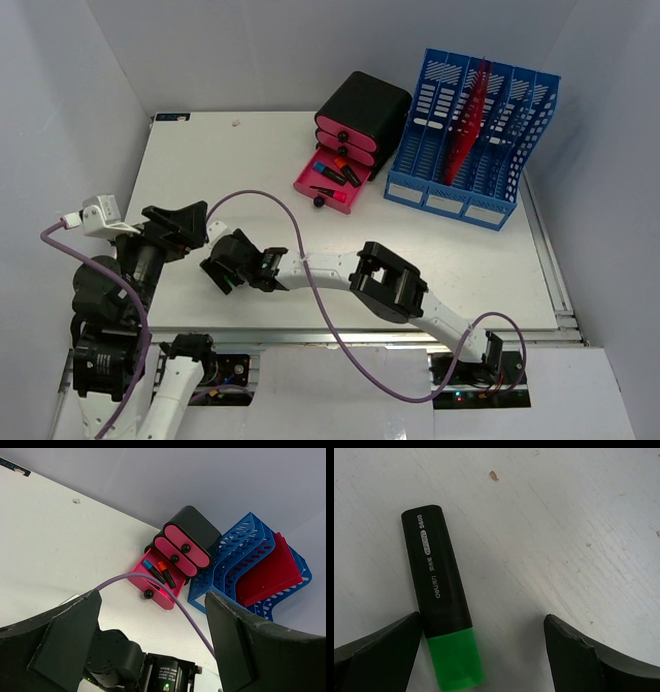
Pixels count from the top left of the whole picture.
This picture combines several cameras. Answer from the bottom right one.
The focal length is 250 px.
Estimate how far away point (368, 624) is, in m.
0.152
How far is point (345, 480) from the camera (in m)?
0.151
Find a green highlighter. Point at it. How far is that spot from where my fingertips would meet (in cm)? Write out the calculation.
Where the fingertips would meet: at (482, 620), depth: about 14.9 cm
Green highlighter: at (442, 627), depth: about 13.7 cm
Forward = object depth - fingertip depth = 13.7 - 14.9 = -1.2 cm
Right of the fingertips: about -2.2 cm
Down from the fingertips: about 0.2 cm
Straight-line distance = sqrt(forward^2 + right^2 + down^2) = sqrt((-1.2)^2 + (-2.2)^2 + 0.2^2) = 2.5 cm
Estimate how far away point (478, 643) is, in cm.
15.1
